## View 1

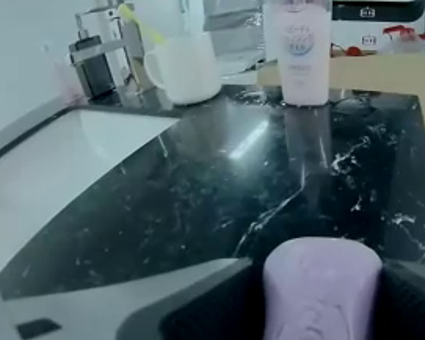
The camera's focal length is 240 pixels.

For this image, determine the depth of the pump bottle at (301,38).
21.3cm
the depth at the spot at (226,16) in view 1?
126.3cm
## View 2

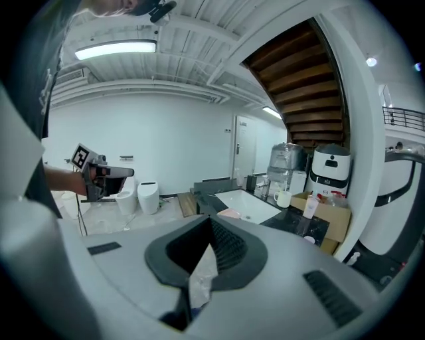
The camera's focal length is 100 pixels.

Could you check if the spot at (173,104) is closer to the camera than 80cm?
No
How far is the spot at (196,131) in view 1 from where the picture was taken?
27.6cm
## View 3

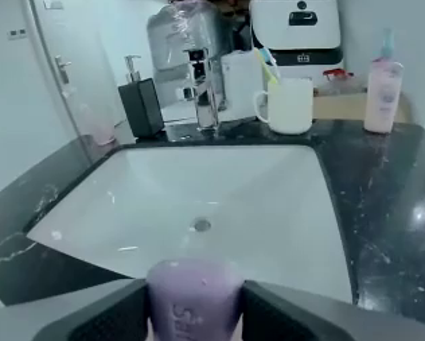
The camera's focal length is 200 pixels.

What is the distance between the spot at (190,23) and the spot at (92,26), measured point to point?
207.5cm
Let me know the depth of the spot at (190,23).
116.8cm
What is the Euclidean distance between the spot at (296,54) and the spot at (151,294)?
133.7cm
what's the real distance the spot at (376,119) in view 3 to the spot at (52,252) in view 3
56.1cm
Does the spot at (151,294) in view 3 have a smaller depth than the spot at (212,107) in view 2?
Yes
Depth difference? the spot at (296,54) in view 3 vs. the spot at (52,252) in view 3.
87.8cm
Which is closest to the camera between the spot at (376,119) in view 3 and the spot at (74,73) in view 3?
The spot at (376,119) in view 3
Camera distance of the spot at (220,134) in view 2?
266.3cm
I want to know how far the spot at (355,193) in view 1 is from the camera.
13.5cm
